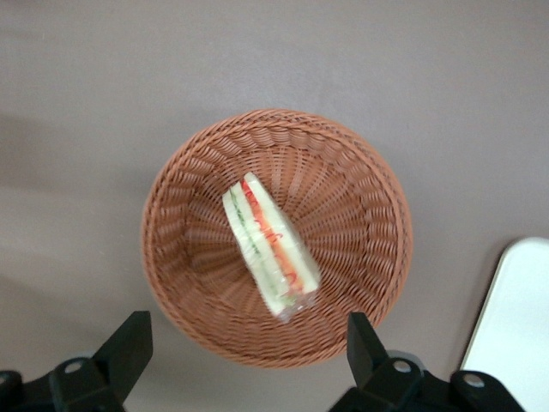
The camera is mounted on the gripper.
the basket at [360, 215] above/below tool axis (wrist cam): 0.7 cm up
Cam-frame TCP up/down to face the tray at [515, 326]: Down
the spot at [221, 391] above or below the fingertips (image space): Below
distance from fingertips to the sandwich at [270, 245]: 15.2 cm
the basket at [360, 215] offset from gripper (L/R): 11.2 cm to the right
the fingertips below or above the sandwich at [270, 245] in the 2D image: Below
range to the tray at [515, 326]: 43.6 cm
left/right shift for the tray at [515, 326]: 32.8 cm to the right
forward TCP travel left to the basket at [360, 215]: 23.4 cm
